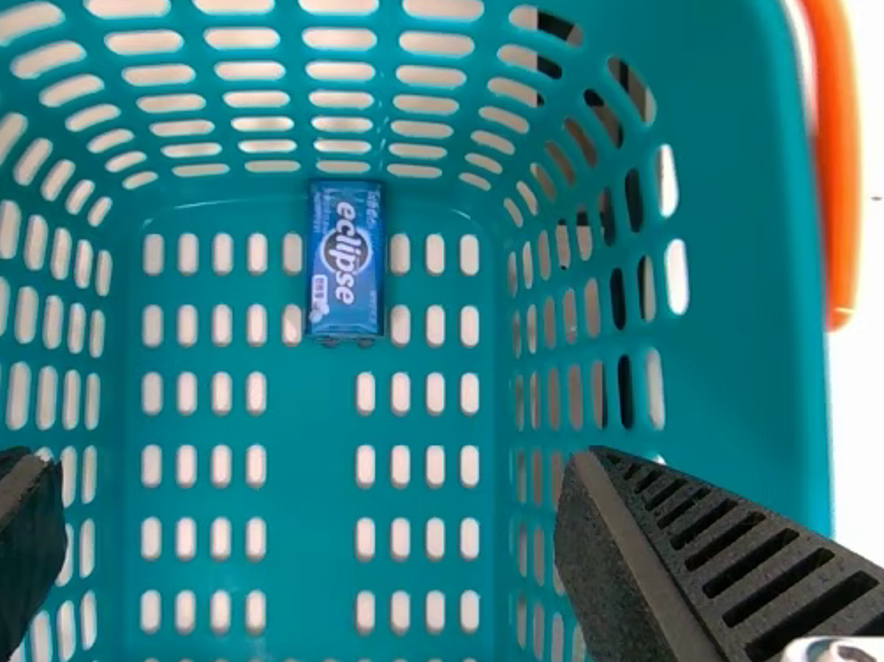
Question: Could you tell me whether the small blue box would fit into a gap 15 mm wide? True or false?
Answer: false

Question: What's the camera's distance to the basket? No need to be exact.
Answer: 353 mm

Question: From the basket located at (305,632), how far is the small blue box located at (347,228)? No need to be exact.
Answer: 206 mm

